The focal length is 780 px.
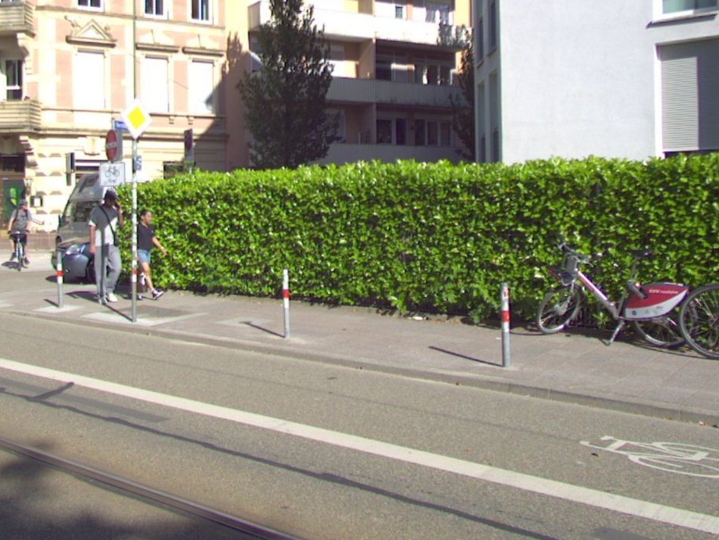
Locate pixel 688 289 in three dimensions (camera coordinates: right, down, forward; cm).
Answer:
(325, 16, 838)

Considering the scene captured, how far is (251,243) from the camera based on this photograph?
1208 cm

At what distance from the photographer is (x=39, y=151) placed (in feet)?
88.9

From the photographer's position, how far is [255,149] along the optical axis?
31.5 metres

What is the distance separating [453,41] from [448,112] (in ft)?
10.8

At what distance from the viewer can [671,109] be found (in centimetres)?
1443

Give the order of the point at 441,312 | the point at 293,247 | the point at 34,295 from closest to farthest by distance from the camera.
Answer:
the point at 441,312 < the point at 293,247 < the point at 34,295

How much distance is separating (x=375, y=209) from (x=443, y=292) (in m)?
1.50

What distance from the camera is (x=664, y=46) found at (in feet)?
47.0

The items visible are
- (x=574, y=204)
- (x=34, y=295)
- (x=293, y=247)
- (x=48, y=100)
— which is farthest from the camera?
(x=48, y=100)

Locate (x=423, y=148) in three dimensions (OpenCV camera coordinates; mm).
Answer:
(2997, -5653, 37622)

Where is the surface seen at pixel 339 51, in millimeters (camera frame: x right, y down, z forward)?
(-926, -9514, 34415)

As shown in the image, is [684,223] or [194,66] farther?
[194,66]

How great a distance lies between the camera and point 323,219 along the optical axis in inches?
444

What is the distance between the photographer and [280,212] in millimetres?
11717

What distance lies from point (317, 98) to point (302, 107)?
71cm

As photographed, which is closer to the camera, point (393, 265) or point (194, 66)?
point (393, 265)

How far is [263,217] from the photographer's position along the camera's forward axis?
1186 cm

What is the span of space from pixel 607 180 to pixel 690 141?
596 centimetres

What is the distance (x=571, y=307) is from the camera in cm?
923

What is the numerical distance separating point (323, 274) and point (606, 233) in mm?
3933

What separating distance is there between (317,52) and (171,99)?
630 cm

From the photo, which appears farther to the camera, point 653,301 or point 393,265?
point 393,265
